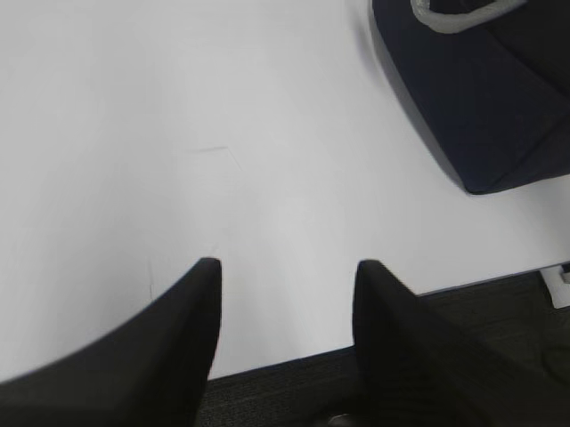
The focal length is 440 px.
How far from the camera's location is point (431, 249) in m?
0.362

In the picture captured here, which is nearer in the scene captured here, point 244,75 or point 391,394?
point 391,394

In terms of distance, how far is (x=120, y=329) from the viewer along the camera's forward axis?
0.258ft

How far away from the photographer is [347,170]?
0.391m

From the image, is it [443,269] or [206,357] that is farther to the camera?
[443,269]

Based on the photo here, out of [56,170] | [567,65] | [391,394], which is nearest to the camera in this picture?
[391,394]

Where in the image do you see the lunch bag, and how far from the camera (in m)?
(485,99), 0.332 m

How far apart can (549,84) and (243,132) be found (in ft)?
0.787

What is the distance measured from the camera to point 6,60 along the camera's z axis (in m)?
0.424

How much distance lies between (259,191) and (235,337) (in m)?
0.122

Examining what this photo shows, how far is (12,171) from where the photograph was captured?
0.376m

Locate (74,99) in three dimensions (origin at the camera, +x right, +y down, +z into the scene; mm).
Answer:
(-196, -93, 410)

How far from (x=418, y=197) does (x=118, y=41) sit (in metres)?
0.328

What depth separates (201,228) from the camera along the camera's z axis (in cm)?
36.2

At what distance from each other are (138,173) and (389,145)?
0.226 metres

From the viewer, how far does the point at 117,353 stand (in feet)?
0.229

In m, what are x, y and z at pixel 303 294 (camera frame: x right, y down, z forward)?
(0.014, 0.075, 0.342)

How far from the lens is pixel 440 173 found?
1.287 feet
